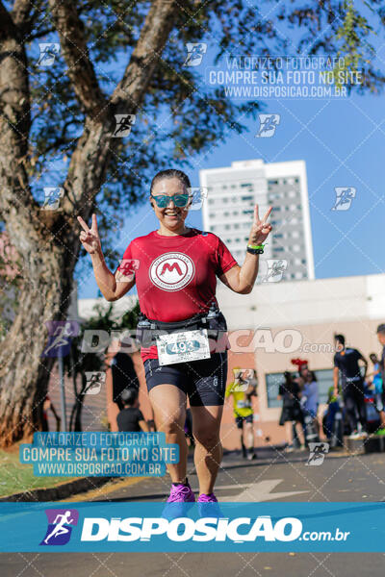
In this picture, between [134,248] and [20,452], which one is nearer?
[134,248]

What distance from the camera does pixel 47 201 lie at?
412 inches

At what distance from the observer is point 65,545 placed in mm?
4312

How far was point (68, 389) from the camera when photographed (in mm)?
20469

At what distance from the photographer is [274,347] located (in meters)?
37.2

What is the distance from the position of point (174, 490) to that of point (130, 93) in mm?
7987

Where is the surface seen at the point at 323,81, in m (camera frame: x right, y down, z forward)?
(1.52, -2.40, 8.95)

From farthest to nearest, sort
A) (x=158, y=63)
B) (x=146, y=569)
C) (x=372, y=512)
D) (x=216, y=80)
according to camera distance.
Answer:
(x=158, y=63) → (x=216, y=80) → (x=372, y=512) → (x=146, y=569)

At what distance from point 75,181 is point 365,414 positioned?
5589 millimetres

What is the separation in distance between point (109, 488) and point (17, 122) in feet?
16.8

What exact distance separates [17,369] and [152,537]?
6.26 m

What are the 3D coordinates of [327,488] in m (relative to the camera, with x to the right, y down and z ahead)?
(1.24, 1.83, 7.06)

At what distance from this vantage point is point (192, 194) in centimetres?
411

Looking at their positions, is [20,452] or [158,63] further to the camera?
[158,63]

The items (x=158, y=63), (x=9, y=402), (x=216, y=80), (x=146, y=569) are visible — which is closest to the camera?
(x=146, y=569)

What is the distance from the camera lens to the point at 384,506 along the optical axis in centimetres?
535

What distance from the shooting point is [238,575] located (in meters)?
3.50

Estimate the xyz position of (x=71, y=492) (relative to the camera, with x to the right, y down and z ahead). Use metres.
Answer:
(-1.31, 2.22, 8.39)

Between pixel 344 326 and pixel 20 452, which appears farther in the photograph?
pixel 344 326

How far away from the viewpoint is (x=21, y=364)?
10195mm

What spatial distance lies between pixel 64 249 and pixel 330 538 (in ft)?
22.7

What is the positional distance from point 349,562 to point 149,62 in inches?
343

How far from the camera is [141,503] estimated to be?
668cm
